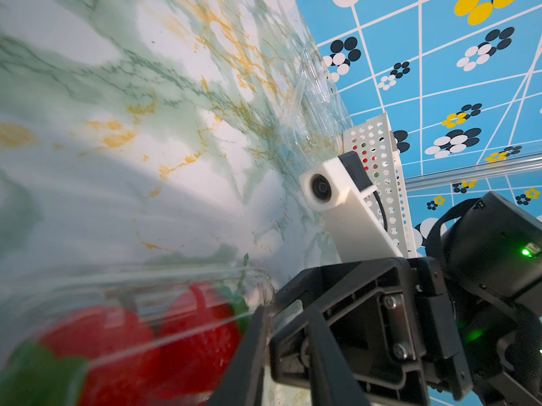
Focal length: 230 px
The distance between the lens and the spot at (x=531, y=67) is 0.415 m.
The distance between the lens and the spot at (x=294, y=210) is 0.233 m.
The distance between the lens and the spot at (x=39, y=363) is 0.080 m.
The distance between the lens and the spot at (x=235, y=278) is 0.155 m.
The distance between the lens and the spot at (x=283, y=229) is 0.210 m.
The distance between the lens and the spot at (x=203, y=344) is 0.129 m.
